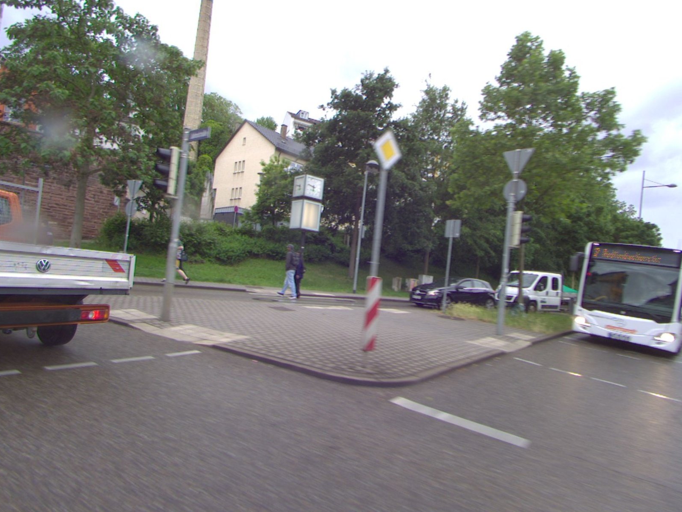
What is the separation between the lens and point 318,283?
77.0 feet

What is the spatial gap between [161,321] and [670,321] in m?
12.2

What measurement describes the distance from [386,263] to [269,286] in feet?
54.8

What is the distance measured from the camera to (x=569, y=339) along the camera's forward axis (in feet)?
41.1

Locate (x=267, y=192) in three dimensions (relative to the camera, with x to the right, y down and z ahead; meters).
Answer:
(-4.85, -4.09, 28.38)

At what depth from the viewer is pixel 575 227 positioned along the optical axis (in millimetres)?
30093

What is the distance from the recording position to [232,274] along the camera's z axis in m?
21.5

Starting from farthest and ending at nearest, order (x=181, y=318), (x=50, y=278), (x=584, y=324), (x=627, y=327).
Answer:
(x=584, y=324) > (x=627, y=327) > (x=181, y=318) > (x=50, y=278)

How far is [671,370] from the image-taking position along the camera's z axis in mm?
9367

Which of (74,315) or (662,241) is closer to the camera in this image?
(74,315)

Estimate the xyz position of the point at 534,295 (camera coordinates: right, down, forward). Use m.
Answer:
(9.36, 1.83, 19.96)

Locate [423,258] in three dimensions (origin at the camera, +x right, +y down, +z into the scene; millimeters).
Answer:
(7624, 242, 38571)

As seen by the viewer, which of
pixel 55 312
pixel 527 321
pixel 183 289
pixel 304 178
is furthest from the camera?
pixel 304 178

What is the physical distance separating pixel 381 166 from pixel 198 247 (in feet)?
64.3

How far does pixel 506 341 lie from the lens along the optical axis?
32.9ft

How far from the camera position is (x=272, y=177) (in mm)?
28313

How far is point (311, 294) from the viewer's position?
60.0 feet

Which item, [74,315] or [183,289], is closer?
[74,315]

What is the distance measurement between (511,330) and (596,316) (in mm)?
2336

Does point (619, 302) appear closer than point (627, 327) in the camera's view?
No

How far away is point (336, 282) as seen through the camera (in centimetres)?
2469

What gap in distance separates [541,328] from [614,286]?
3430mm

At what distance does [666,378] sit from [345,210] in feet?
68.0
